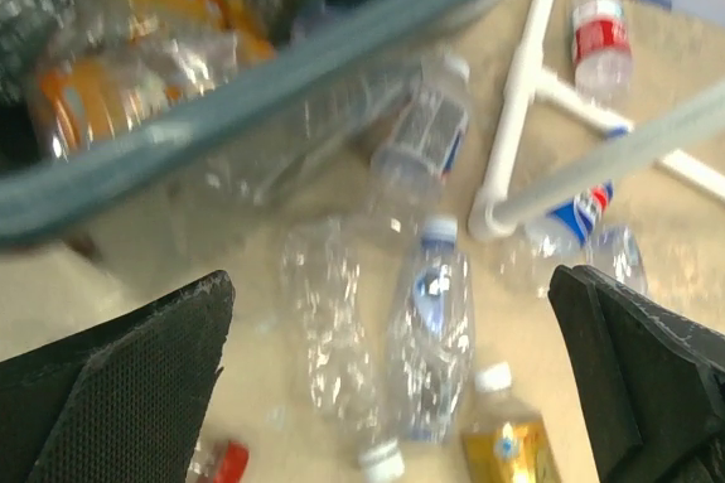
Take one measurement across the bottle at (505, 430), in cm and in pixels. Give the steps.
Physical size ≈ 6.7 cm
Edges: (462, 443), (542, 419)
Size in pixels = √((542 - 462)² + (443 - 419)²) = 84 px
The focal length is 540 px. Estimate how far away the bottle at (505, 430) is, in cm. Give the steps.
Distance from the camera = focal length × physical size / size in pixels = 540 × 6.7 / 84 = 43.1 cm
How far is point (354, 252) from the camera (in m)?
0.469
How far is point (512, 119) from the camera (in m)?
0.555
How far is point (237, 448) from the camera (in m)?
0.363
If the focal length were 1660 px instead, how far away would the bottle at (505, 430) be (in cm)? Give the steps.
Distance from the camera = focal length × physical size / size in pixels = 1660 × 6.7 / 84 = 132.4 cm
